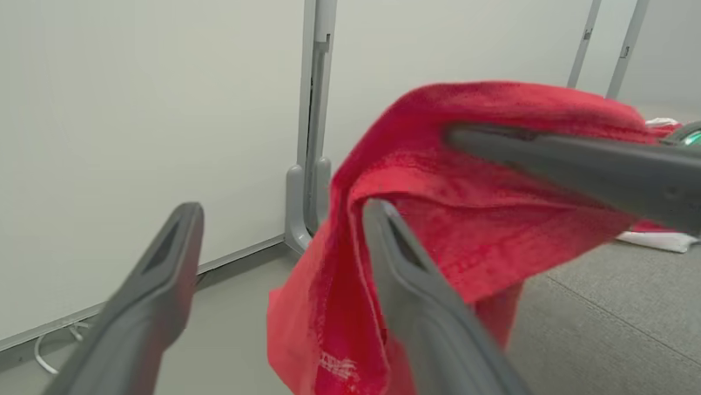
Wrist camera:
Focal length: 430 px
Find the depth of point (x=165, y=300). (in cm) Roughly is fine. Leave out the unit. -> 8
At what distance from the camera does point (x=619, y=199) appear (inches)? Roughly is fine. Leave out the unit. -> 5
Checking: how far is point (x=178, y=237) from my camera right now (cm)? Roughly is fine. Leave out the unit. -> 9
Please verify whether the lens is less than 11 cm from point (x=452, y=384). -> Yes.
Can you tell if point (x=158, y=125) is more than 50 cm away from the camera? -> Yes.
